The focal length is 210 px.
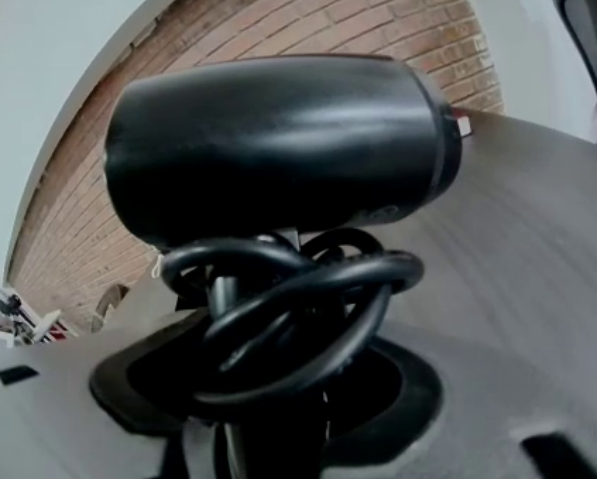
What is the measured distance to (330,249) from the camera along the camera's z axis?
4.26 inches

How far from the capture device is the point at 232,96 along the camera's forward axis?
0.066 meters

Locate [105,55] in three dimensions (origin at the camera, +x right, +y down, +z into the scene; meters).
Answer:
(-0.556, -0.530, 0.317)

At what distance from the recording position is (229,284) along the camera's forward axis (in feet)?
0.295

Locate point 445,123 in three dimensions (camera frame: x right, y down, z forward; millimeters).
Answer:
(69, -49, 81)

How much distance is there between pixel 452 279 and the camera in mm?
215

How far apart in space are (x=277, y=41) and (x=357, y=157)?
2.058 feet

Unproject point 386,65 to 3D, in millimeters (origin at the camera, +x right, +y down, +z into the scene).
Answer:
(43, -76, 75)

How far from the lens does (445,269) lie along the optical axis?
228mm

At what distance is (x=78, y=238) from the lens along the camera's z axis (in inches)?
33.80

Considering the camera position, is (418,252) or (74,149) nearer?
(418,252)

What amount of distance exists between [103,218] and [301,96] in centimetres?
118.4

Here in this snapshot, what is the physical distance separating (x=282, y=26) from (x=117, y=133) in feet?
2.120

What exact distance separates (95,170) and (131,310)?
659 mm

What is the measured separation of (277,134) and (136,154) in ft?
0.182

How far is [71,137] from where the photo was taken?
1.741 ft

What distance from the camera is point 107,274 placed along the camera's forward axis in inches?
40.27

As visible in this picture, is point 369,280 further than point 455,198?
No

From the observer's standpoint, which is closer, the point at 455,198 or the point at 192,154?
the point at 192,154

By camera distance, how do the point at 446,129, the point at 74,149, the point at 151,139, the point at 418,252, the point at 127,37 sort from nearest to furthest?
the point at 151,139 → the point at 446,129 → the point at 418,252 → the point at 127,37 → the point at 74,149

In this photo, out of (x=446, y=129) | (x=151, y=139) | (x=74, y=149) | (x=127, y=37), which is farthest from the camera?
(x=74, y=149)

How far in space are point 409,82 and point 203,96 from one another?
3.49 inches

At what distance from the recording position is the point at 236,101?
66 millimetres
